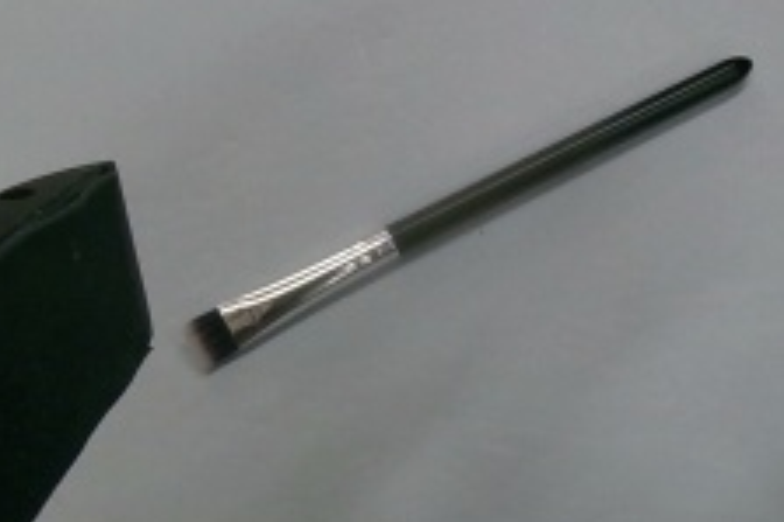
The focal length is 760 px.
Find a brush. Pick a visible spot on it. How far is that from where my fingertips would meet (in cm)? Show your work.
Where the fingertips would meet: pixel (510, 230), depth ≈ 10.8 cm
Brush: pixel (470, 201), depth ≈ 17.8 cm
Forward = object depth - fingertip depth = 17.8 - 10.8 = 7.0 cm
Right of the fingertips ≈ -0.6 cm
Down from the fingertips ≈ -1.0 cm
Distance = √(forward² + right² + down²) = √(7.0² + (-0.6)² + (-1.0)²) = 7.1 cm
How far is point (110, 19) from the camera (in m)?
0.191
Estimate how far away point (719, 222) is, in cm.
17.9
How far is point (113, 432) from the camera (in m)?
0.156
